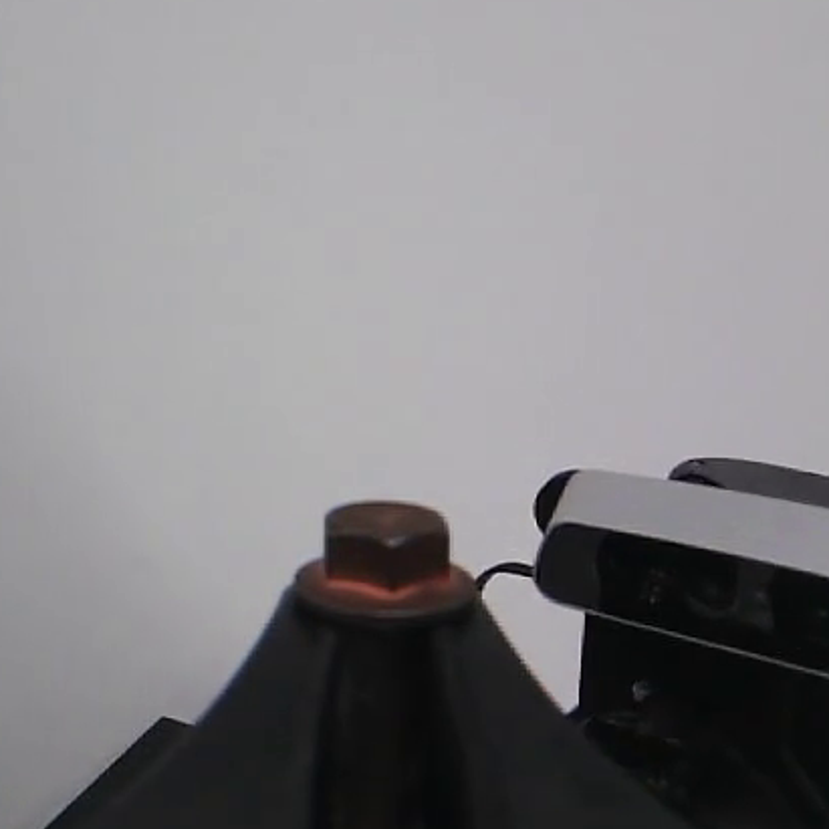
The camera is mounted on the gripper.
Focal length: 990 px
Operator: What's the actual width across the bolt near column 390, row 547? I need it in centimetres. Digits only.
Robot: 1.3
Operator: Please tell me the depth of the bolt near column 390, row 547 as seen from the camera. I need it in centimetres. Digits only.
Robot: 10.2
